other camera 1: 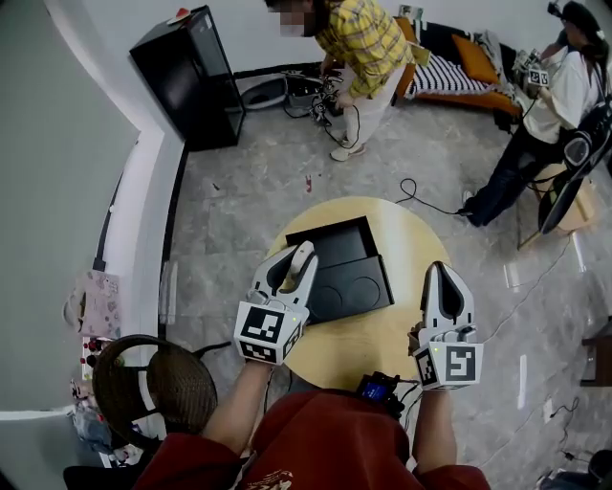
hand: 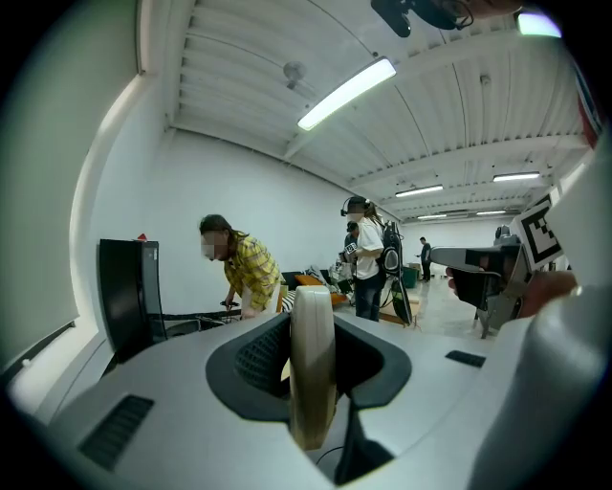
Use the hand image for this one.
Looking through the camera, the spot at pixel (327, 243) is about 3.4 m away.
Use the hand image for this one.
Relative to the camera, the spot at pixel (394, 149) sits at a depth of 2.3 m.
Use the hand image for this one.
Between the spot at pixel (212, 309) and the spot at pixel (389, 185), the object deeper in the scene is the spot at pixel (389, 185).
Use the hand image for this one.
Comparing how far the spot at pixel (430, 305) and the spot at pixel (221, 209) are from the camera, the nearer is the spot at pixel (221, 209).
